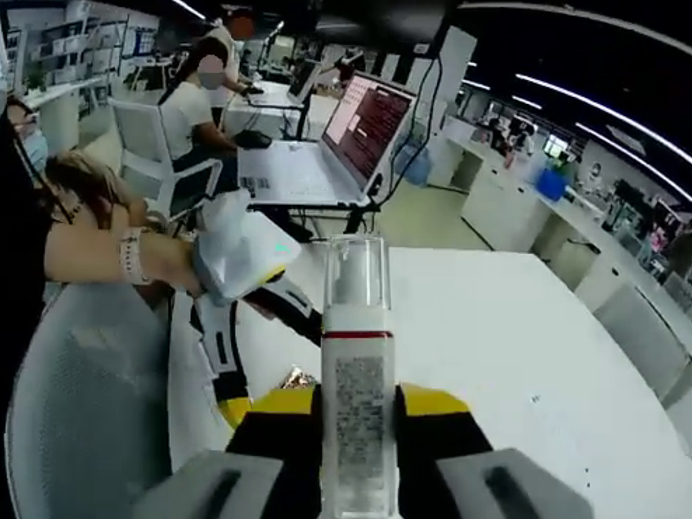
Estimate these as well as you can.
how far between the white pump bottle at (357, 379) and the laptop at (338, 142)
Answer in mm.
around 685 mm
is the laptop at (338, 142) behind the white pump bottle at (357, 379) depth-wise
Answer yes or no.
yes
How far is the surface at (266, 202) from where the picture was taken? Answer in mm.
around 507 mm
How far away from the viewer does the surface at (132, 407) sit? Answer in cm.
around 26.1 cm
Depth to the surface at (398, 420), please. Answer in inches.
around 3.8 in
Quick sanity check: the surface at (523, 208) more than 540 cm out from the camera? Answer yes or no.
no
